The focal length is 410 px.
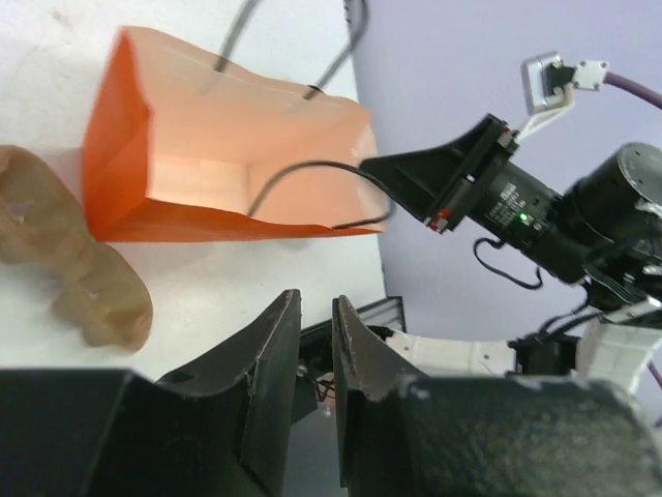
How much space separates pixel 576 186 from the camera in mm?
296

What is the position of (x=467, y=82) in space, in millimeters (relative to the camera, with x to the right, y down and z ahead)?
(292, -360, 853)

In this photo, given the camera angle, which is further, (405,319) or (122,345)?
(405,319)

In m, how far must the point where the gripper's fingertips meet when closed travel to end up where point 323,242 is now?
0.642

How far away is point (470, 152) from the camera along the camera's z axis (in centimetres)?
32.2

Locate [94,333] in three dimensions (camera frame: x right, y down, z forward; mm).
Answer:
(-254, 87, 437)

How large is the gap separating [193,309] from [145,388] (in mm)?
547

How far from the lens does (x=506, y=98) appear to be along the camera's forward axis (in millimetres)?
810

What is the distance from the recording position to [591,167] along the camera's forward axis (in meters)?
0.731

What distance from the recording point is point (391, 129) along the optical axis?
0.968 meters

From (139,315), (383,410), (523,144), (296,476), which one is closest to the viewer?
(383,410)

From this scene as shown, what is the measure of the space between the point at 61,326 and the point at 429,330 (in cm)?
76.2

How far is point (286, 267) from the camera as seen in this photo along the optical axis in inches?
27.68

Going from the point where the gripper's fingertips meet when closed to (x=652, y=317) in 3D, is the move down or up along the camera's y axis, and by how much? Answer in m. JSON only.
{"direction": "down", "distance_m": 0.035}

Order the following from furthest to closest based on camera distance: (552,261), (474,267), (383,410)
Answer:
(474,267) > (552,261) > (383,410)

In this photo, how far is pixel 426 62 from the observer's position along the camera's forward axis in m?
0.901

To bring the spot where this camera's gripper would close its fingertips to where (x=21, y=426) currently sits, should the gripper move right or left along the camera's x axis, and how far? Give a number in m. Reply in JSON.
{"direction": "left", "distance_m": 0.019}

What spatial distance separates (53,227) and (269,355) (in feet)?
1.353

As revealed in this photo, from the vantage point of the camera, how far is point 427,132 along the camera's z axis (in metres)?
0.917

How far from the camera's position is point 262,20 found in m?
0.712

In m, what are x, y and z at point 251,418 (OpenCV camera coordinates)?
(-0.014, 0.029, 0.071)

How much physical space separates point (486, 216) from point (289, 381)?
0.255 m

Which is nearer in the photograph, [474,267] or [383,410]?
[383,410]

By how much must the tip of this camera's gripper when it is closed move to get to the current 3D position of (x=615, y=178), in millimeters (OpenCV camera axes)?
(193, -66, 114)

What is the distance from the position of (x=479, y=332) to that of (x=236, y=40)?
75.0 cm

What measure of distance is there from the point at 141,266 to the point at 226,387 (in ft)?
1.612
